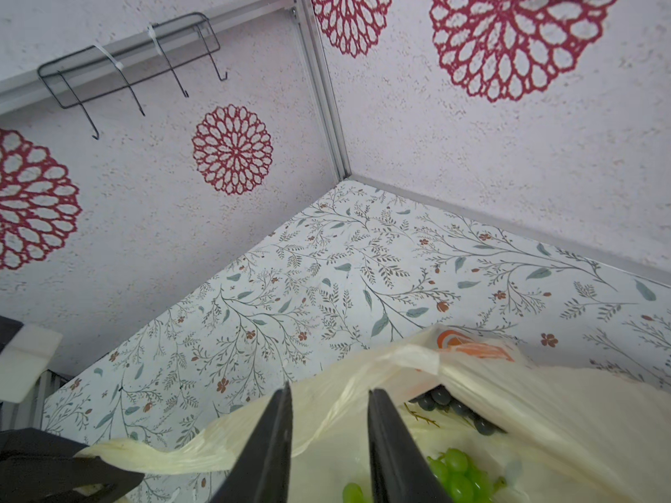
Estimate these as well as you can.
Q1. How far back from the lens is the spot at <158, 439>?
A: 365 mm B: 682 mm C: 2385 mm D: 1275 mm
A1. A

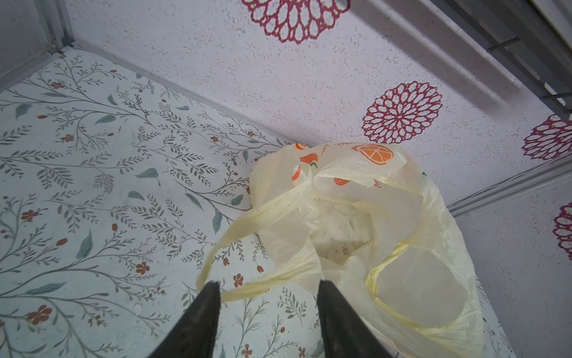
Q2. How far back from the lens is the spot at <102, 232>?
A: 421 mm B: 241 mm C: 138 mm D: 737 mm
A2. B

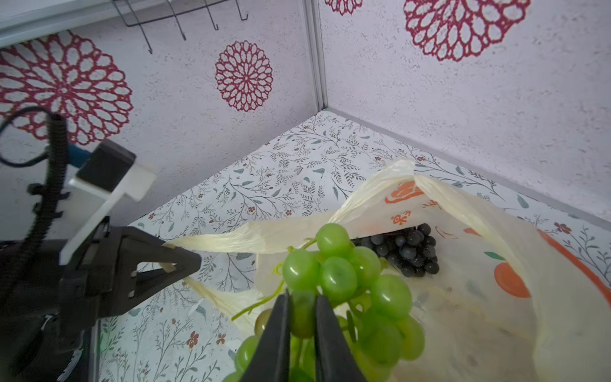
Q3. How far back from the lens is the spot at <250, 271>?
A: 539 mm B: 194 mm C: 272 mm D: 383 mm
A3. D

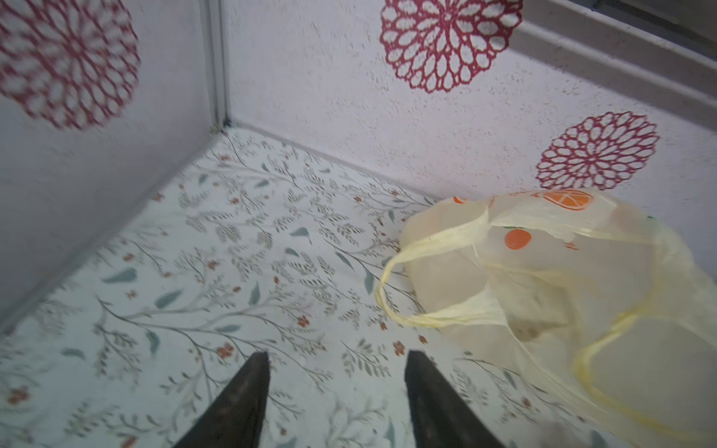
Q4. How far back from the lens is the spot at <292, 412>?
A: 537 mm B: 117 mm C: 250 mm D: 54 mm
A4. C

